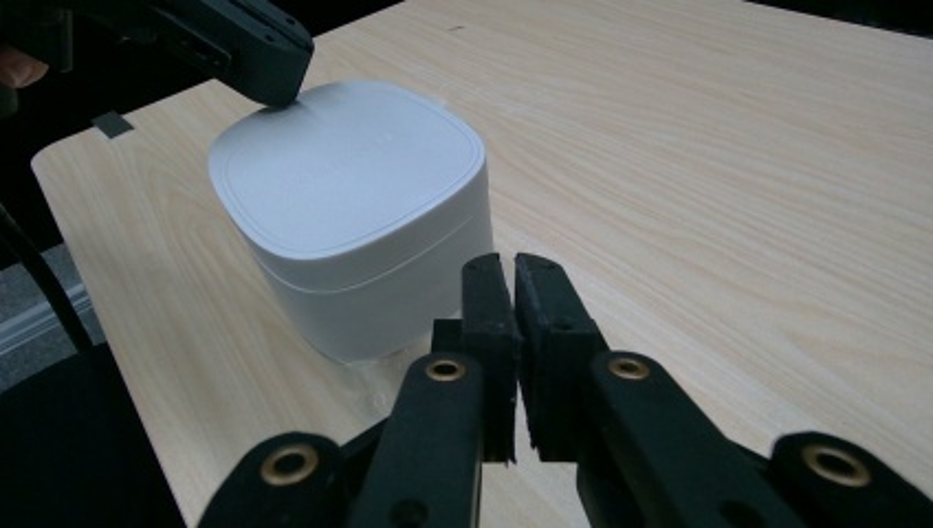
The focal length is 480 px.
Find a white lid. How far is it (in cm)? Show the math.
Position in the image: (335, 168)
Edge pixels: (242, 231), (460, 122)
Span in pixels = sqrt((460 - 242)^2 + (231 - 122)^2) = 244 px
Actual span: about 7.1 cm
Distance from the camera = focal length * actual span / span in pixels = 480 * 7.1 / 244 = 14.0 cm
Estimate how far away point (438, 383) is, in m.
0.066
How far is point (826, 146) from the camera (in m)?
0.307
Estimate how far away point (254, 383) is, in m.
0.226
